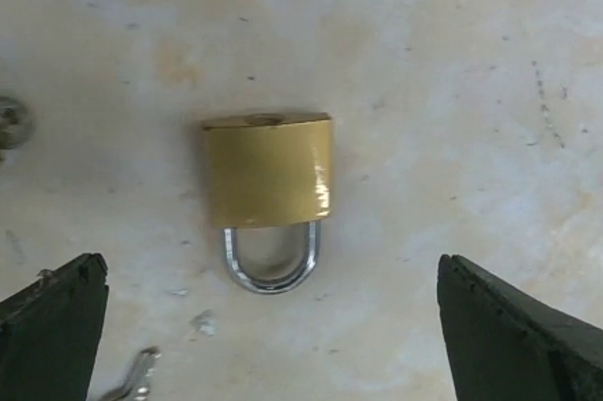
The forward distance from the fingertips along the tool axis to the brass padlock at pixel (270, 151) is 3.5 cm.
